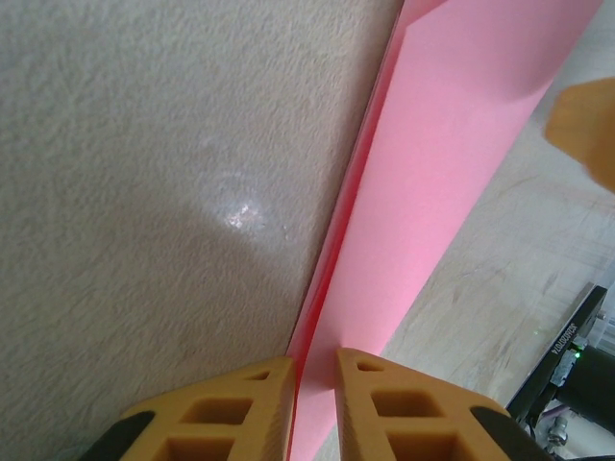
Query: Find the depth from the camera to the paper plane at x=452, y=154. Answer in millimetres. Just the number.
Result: 102
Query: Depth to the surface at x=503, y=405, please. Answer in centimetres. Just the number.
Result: 30.5
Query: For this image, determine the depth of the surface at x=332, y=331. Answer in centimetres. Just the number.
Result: 9.3
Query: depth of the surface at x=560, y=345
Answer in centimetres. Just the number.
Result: 35.9
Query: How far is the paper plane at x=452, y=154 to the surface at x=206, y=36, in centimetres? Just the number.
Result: 7.4
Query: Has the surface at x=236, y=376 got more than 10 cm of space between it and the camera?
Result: No
